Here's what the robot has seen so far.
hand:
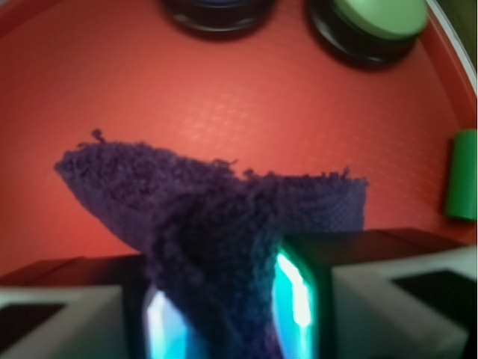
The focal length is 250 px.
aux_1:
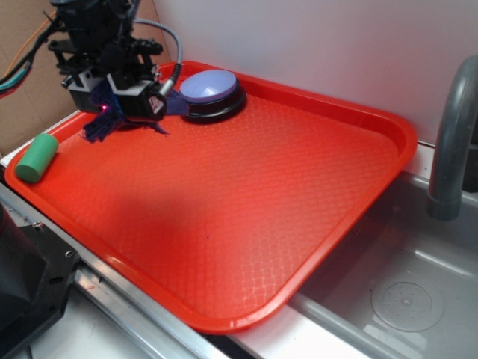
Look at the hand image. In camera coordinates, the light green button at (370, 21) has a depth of 0.14 m.
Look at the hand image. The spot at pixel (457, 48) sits 0.17 m from the camera.
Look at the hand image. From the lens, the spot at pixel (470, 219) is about 0.16 m away.
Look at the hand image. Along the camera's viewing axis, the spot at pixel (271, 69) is 0.17 m out.
